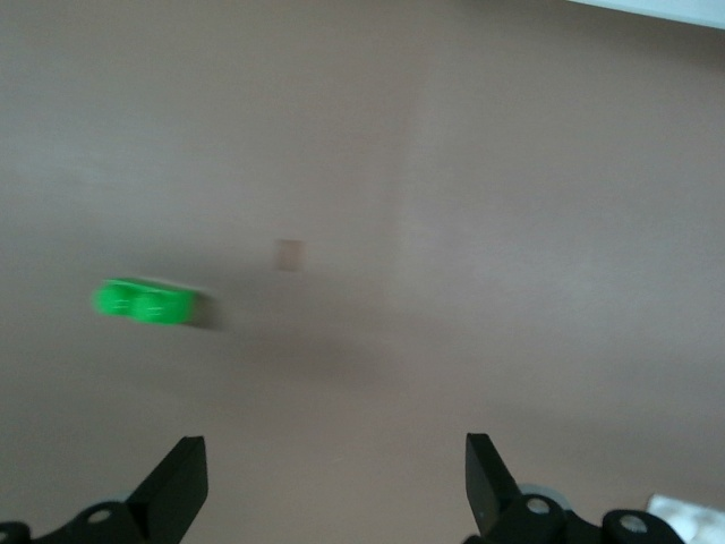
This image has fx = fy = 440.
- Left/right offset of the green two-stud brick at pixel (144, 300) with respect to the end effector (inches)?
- Close to 7.0 in to the left.
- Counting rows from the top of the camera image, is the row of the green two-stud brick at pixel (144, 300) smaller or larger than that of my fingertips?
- The row number is smaller for the green two-stud brick at pixel (144, 300).
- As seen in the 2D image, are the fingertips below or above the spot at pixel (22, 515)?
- The fingertips appear above the spot at pixel (22, 515) in the 2D image.
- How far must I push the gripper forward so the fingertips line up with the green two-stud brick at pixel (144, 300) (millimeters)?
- 210 mm from the fingertips.
